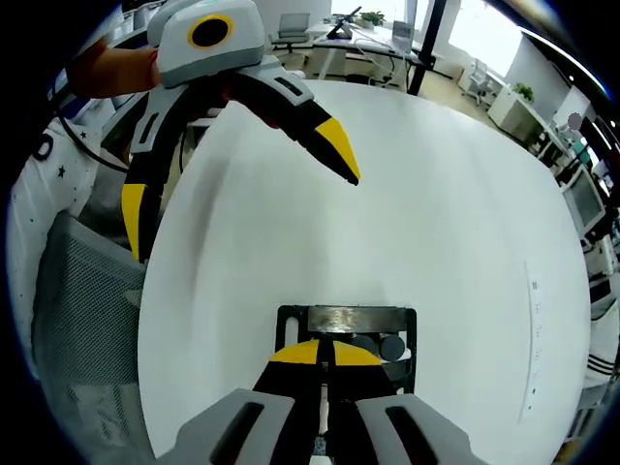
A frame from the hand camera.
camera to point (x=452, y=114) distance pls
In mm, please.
about 379 mm
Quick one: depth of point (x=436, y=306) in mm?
about 198 mm
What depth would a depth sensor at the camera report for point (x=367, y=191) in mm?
about 252 mm
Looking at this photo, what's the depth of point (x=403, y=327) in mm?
about 147 mm
